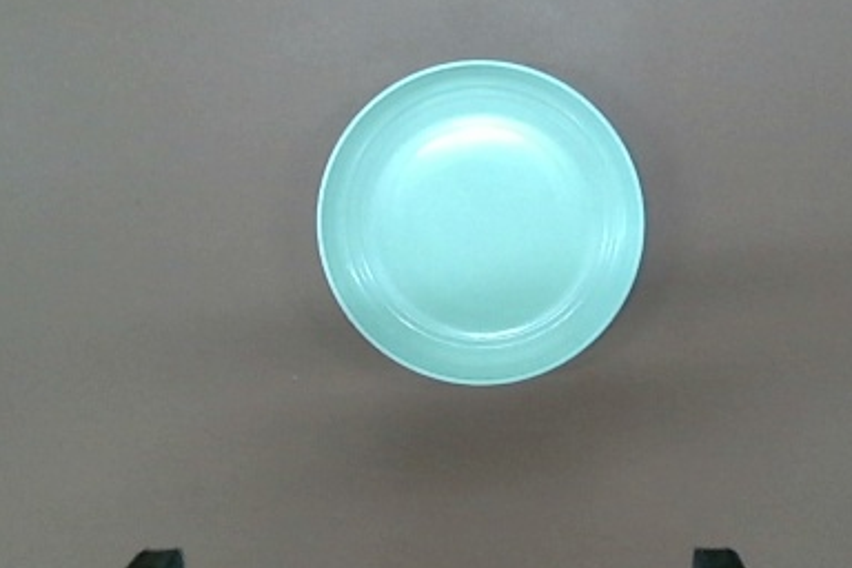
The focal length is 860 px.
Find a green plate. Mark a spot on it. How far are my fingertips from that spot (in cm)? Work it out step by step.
Where the fingertips would meet: at (441, 567), depth ≈ 16.4 cm
Green plate: at (480, 220), depth ≈ 53.5 cm
Forward = object depth − fingertip depth = 53.5 − 16.4 = 37.1 cm
Right of the fingertips ≈ 0.1 cm
Down from the fingertips ≈ -7.6 cm
Straight-line distance = √(forward² + right² + down²) = √(37.1² + 0.1² + (-7.6)²) = 37.9 cm
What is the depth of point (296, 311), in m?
0.551
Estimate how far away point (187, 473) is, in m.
0.566
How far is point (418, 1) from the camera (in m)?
0.526
